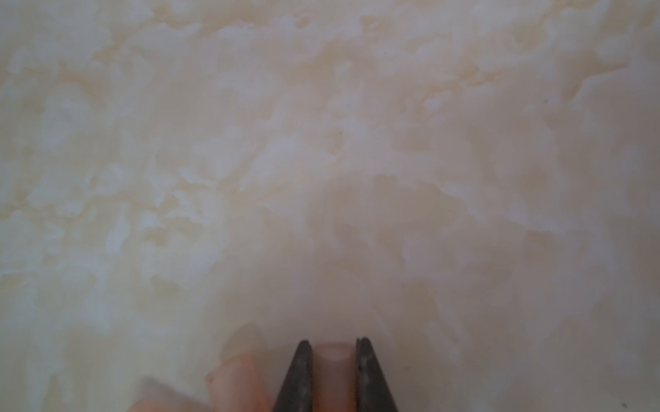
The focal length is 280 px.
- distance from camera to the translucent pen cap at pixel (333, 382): 9.9 cm
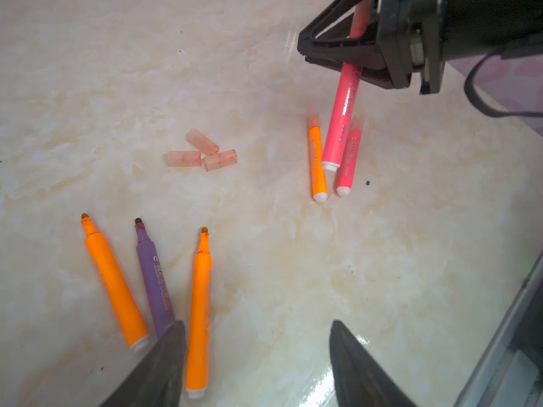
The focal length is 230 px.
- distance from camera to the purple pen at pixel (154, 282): 18.2 cm
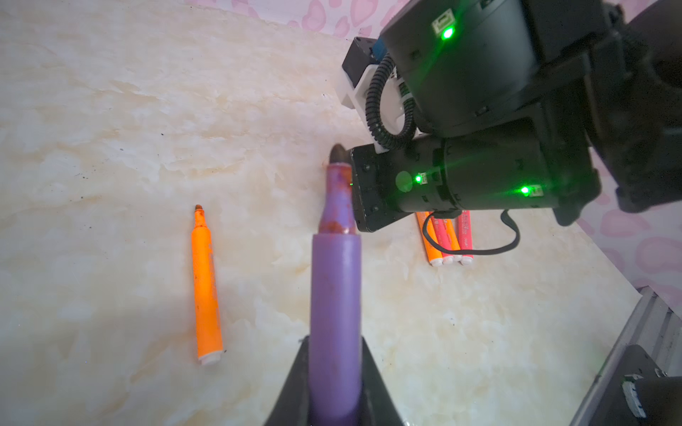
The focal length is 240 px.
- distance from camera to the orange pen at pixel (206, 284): 18.3 cm
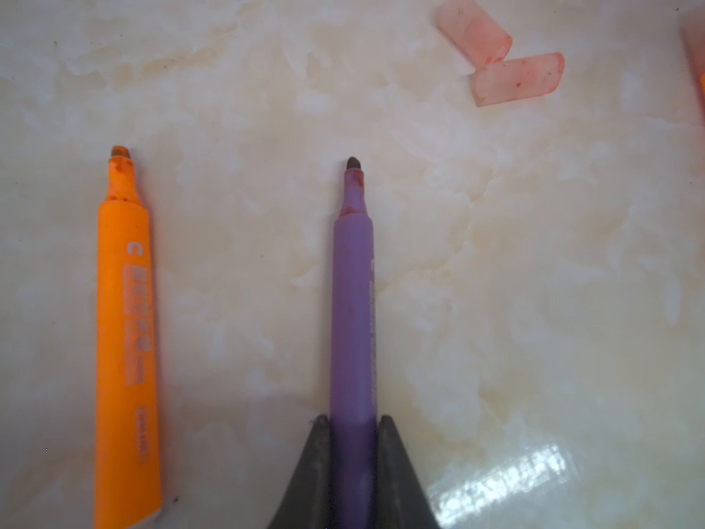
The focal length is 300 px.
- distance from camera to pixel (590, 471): 10.1 cm
